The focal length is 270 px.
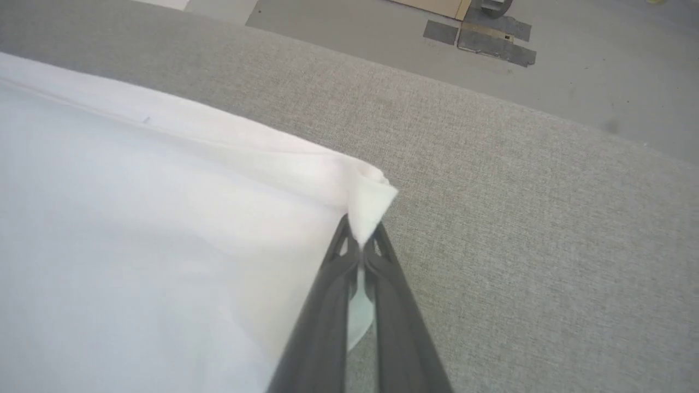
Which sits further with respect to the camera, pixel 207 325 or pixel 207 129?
pixel 207 129

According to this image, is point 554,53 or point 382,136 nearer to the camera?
point 382,136

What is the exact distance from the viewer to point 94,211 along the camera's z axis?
14.5 cm

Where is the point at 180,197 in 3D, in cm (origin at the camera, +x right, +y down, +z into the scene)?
(-9.2, 0.2, 14.6)

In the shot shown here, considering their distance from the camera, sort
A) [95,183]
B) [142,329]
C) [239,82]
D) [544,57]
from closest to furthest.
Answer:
[142,329]
[95,183]
[239,82]
[544,57]

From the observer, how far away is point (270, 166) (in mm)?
144

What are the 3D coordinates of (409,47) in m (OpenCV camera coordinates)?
(0.134, -0.333, 0.604)

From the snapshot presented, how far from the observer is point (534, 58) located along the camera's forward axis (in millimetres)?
586

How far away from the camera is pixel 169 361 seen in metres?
0.12

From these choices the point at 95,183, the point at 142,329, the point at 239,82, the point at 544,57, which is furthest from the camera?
the point at 544,57

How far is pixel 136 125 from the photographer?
0.15 m

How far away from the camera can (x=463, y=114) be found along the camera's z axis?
0.18 metres

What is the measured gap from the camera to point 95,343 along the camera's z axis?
0.404 feet

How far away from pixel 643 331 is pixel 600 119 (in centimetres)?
59.3

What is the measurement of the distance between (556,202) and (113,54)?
31.5cm

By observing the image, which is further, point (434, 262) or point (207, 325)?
point (434, 262)

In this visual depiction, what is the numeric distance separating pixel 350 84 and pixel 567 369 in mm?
208

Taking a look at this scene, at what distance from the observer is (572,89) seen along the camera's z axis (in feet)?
1.87

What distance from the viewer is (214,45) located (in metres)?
0.19

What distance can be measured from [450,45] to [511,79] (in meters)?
0.15

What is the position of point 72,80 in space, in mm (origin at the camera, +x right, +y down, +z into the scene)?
(-175, -72, 162)

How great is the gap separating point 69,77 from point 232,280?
0.560 ft

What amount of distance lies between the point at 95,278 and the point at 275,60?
0.552 feet
